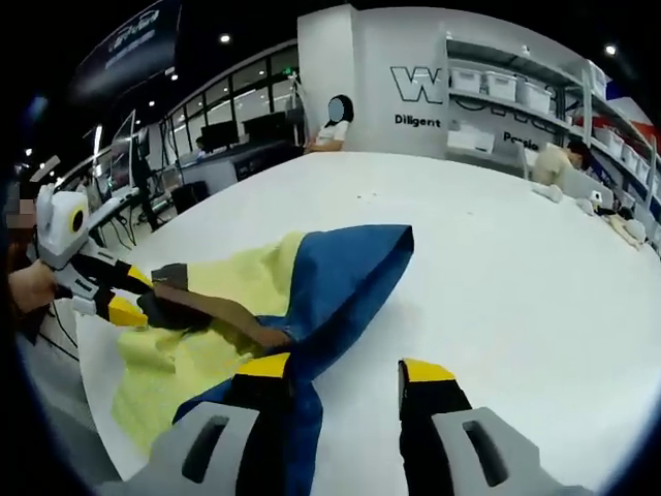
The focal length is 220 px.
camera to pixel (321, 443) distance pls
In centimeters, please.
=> 11
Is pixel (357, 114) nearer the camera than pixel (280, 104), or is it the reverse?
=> pixel (357, 114)
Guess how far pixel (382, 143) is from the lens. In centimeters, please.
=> 228
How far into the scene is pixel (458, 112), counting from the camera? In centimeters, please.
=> 171
